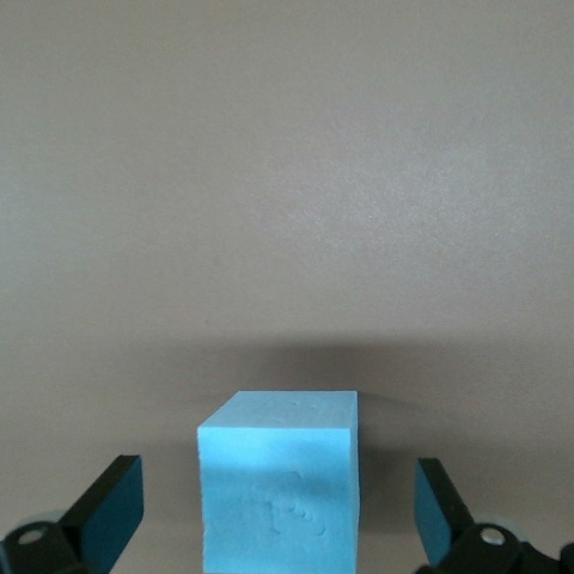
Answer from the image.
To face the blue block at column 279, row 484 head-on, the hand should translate 0.000 meters to the left and 0.004 meters down.
